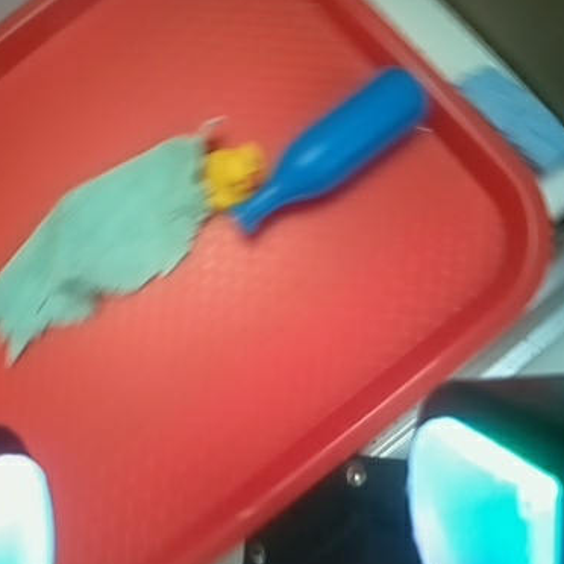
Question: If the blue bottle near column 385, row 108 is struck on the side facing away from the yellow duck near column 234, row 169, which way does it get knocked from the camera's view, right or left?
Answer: Left

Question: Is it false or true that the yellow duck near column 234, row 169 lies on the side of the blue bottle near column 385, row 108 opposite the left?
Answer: False

